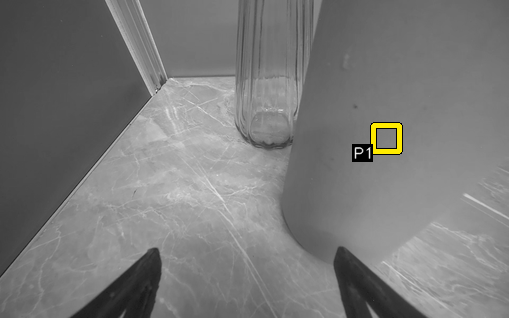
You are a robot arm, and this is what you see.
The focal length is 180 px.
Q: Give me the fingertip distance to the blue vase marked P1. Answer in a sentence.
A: I estimate 0.083 m.
